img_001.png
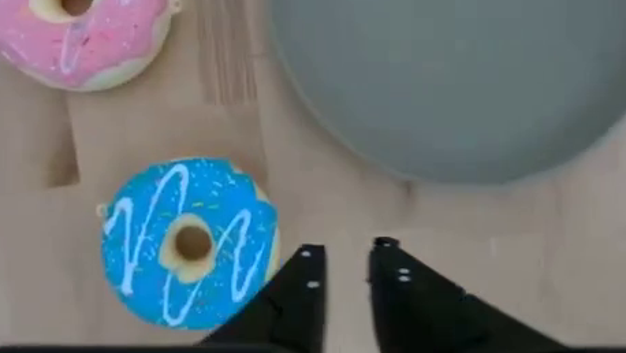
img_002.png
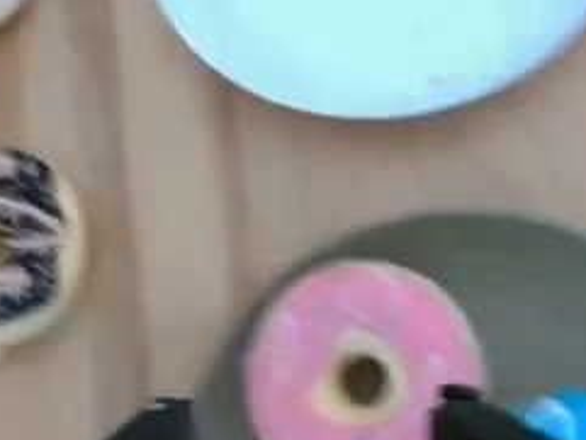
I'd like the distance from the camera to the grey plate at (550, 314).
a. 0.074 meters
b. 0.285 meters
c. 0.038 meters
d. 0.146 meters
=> b. 0.285 meters
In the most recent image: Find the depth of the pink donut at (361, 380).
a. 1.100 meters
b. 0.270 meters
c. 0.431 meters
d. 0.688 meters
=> b. 0.270 meters
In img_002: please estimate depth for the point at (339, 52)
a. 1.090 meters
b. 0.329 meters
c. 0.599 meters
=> b. 0.329 meters
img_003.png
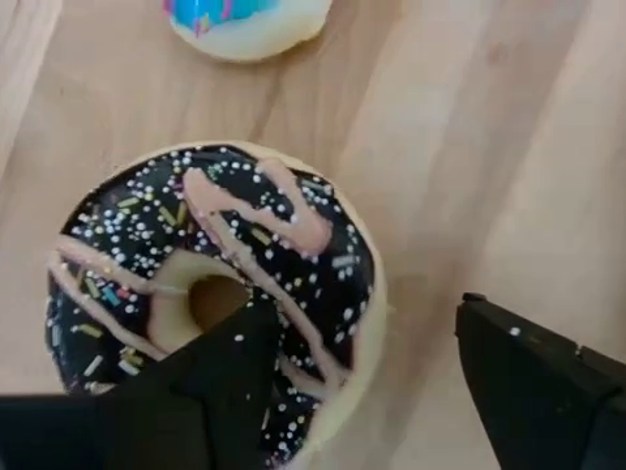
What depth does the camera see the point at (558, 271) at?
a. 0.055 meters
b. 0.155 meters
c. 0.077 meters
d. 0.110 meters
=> d. 0.110 meters
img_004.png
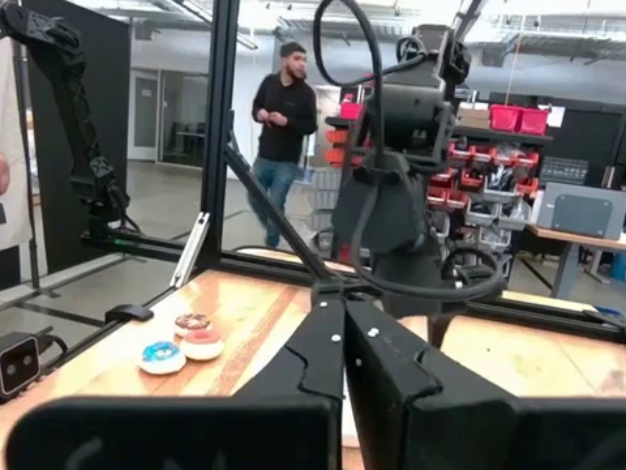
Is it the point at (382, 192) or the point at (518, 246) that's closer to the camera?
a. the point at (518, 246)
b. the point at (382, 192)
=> b. the point at (382, 192)
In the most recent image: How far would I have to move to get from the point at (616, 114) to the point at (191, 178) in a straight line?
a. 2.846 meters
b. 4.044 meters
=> b. 4.044 meters
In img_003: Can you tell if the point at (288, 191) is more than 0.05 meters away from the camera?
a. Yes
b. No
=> a. Yes
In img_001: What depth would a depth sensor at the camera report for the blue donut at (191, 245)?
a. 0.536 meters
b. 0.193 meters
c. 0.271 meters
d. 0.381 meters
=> b. 0.193 meters
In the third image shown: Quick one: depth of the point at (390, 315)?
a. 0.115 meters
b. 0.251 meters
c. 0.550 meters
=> a. 0.115 meters
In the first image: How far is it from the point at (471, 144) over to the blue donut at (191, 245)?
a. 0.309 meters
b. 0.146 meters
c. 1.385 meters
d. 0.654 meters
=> b. 0.146 meters
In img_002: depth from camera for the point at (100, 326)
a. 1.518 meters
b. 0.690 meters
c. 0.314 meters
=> c. 0.314 meters
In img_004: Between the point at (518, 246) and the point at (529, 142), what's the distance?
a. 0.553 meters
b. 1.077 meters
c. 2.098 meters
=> a. 0.553 meters
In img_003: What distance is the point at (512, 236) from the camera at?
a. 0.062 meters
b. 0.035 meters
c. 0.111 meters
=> c. 0.111 meters
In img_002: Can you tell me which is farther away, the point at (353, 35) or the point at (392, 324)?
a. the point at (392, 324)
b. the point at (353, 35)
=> b. the point at (353, 35)
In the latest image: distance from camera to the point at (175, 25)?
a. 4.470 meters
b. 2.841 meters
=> a. 4.470 meters
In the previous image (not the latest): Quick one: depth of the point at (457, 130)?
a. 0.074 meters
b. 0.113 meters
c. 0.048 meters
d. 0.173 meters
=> b. 0.113 meters
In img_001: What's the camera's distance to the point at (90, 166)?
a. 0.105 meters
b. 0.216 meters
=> b. 0.216 meters
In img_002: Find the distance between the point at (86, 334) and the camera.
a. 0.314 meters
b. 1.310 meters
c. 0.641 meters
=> a. 0.314 meters
